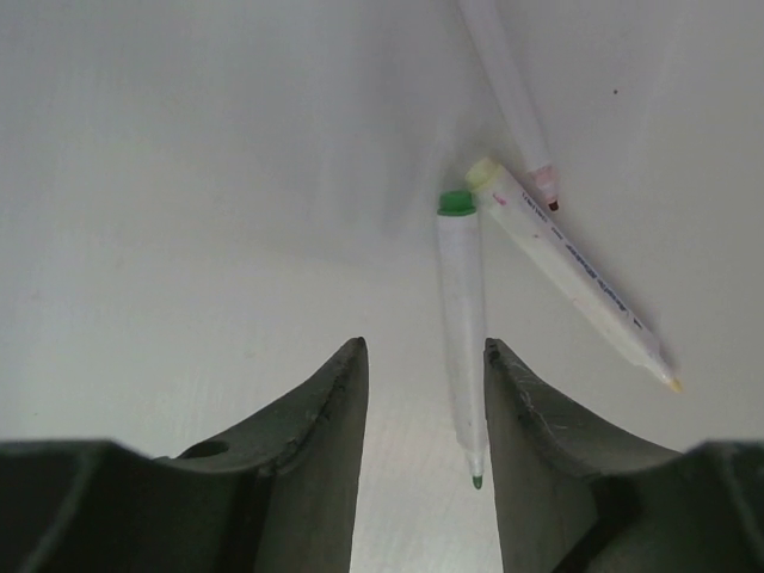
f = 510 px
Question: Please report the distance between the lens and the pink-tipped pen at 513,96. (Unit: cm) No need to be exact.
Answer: 16 cm.

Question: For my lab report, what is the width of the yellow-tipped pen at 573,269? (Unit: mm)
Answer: 14 mm.

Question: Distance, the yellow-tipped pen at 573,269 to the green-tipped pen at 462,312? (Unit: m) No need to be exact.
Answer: 0.04 m.

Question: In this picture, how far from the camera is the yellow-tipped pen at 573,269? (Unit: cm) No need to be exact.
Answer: 17 cm.

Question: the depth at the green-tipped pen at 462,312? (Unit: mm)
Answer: 177 mm.

